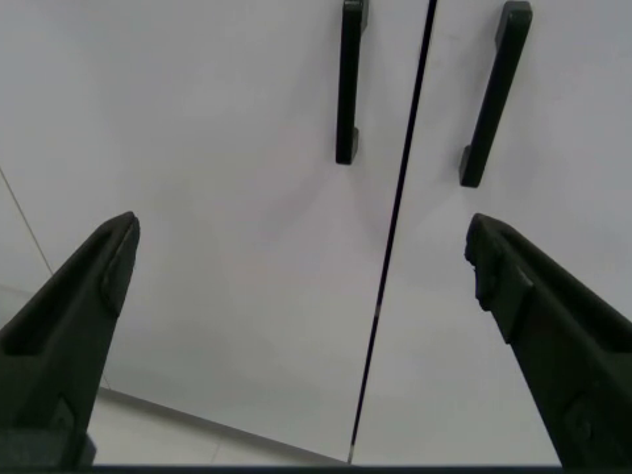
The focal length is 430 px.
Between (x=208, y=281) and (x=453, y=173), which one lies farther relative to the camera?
(x=208, y=281)

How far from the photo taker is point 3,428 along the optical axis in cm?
5.7

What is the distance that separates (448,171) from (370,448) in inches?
16.67

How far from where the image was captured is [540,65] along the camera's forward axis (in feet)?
0.82

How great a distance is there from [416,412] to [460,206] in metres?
0.28

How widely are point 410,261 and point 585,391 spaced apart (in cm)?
28.1

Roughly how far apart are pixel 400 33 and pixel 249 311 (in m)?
0.30

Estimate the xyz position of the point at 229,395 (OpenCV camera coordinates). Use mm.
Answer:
(-120, 217, 577)

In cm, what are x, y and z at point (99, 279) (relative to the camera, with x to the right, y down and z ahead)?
(-4.9, 1.0, 9.2)

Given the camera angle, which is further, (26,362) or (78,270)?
(78,270)

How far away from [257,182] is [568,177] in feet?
0.70

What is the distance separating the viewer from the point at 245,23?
0.869 feet

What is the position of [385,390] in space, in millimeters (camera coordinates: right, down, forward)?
(74, 170, 485)

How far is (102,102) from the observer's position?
326 mm

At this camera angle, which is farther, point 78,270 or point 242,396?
point 242,396

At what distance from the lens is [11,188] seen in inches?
16.46

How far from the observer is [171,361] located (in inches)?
21.95

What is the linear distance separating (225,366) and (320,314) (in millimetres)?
180

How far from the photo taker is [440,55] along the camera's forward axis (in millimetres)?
258

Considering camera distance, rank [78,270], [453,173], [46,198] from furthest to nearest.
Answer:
1. [46,198]
2. [453,173]
3. [78,270]

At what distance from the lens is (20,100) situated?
0.34 meters

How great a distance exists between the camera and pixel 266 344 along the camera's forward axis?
48.0cm

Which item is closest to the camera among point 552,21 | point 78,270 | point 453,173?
point 78,270
